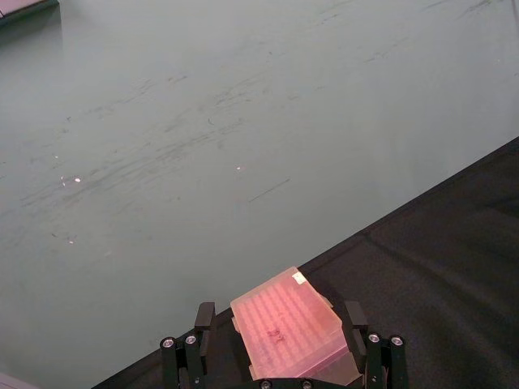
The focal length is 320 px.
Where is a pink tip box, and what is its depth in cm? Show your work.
Location: (290, 330)
Edge pixels: (247, 353), (329, 305)
Apparent size = sqrt((329 - 247)^2 + (353 - 305)^2) = 95 px
Real size ≈ 7.6 cm
Distance = focal length * real size / apparent size = 320 * 7.6 / 95 = 25.6 cm
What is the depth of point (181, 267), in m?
0.73
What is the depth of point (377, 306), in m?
0.31
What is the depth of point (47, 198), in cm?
60.6
